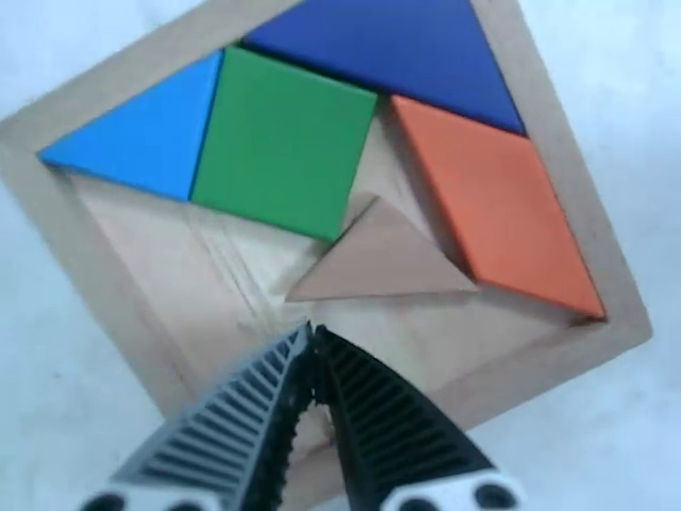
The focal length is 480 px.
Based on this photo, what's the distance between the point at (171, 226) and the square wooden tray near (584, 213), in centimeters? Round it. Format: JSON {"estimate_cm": 10}
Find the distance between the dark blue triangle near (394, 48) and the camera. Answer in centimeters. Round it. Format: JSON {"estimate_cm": 11}
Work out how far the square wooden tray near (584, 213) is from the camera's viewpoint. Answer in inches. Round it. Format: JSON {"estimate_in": 5}
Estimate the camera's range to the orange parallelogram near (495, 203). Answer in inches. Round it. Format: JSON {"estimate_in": 5}
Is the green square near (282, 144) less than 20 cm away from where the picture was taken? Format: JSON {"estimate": true}
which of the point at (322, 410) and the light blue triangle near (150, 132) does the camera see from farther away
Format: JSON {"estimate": "point at (322, 410)"}
